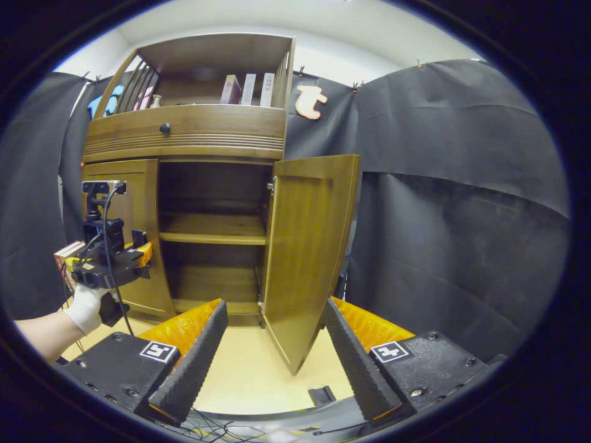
Point (x=229, y=167) is at a depth of 73.3 centimeters.
Point (x=407, y=201) and point (x=290, y=142) differ in depth, and the closer of them is point (x=407, y=201).
Of point (x=367, y=88) and point (x=260, y=120), the lower depth value goes to point (x=260, y=120).
The photo places point (x=241, y=299) at a depth of 59.7 centimeters.
Along the camera's viewing axis, point (x=151, y=149) is 32.4 centimeters out.
